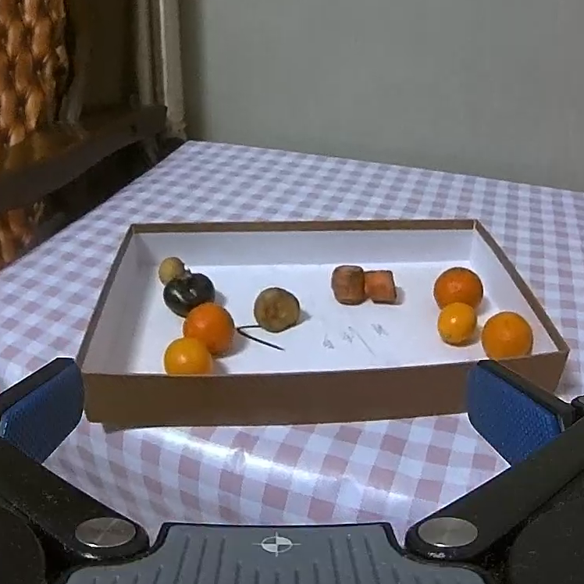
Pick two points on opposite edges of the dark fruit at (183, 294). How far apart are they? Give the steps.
Actual size ≈ 4.1 cm
Edge pixels: (166, 305), (209, 280)
Size in the image = √((209 − 166)² + (305 − 280)²) = 50 px
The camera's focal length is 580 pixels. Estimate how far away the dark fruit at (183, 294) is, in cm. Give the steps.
Depth = focal length × actual size ÷ size in the image = 580 × 4.1 ÷ 50 = 47.6 cm
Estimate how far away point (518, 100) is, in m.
0.73
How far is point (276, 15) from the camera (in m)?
0.83
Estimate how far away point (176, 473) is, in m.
0.35
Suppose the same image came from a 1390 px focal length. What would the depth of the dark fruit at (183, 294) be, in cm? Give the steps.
Depth = focal length × actual size ÷ size in the image = 1390 × 4.1 ÷ 50 = 114.0 cm
